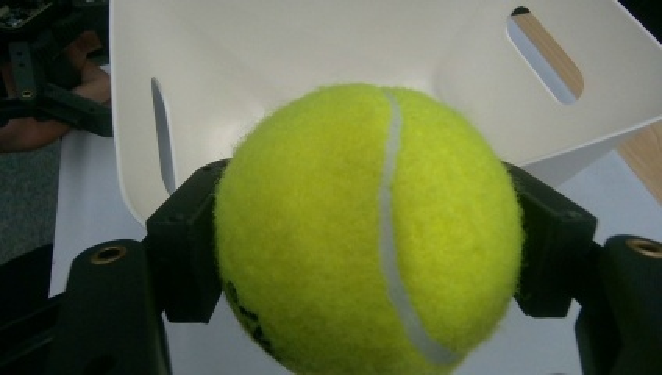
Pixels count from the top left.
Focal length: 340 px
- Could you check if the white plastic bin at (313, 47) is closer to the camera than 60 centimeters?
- Yes.
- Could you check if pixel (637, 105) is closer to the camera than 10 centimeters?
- No.
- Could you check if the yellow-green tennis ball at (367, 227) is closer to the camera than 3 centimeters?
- No.
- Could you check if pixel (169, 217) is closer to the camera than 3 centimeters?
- No.
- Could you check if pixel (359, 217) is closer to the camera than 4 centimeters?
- No.
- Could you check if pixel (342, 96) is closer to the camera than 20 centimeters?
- Yes.
